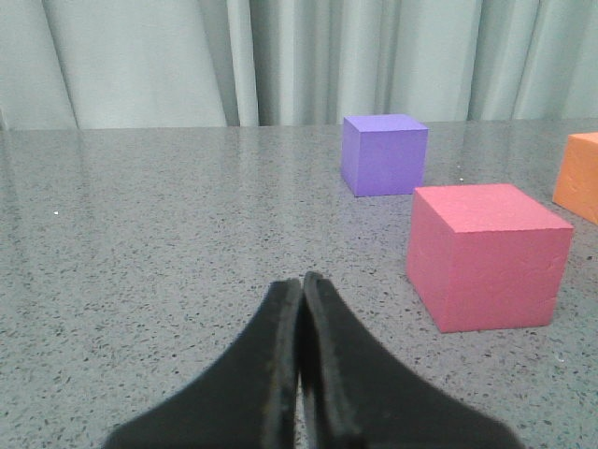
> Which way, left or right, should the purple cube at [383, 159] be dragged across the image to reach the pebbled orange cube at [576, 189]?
right
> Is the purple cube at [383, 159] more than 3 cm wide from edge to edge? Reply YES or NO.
YES
